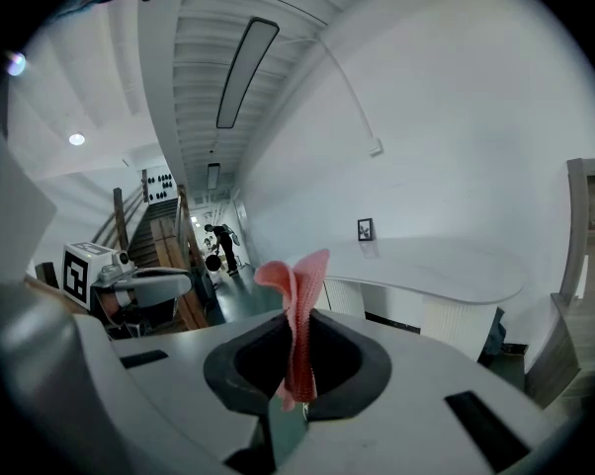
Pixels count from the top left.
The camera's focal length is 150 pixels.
quick check: the point at [367, 213] or the cloth at pixel [297, 308] closer to cam? Use a full sentence.
Weighing the point at [367, 213] against the cloth at pixel [297, 308] for camera distance, the nearer is the cloth at pixel [297, 308].
Give the depth of the point at [275, 183] relative to the camera. Answer in metres. Use a full sentence.
The point at [275, 183] is at a depth of 1.85 m.
closer one? the point at [172, 236] / the point at [269, 162]
Use a full sentence.
Of the point at [172, 236] and the point at [269, 162], the lower depth value goes to the point at [172, 236].
What's the depth of the point at [412, 328] in this frame in metres? Use a full sentence.
The distance from the camera to the point at [412, 328] comes out to 0.81 m.
